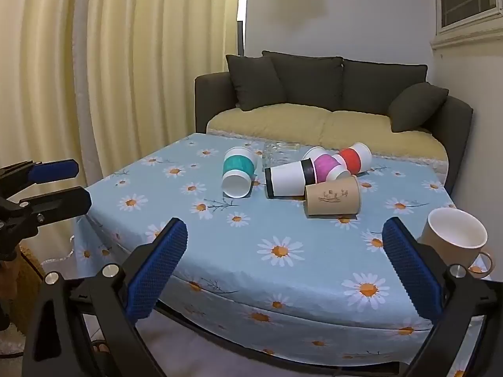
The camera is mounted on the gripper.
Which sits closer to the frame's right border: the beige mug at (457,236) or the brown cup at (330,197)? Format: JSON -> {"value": "the beige mug"}
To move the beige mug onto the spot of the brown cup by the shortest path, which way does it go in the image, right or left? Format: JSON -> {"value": "left"}
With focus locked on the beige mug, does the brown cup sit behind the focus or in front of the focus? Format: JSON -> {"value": "behind the focus"}
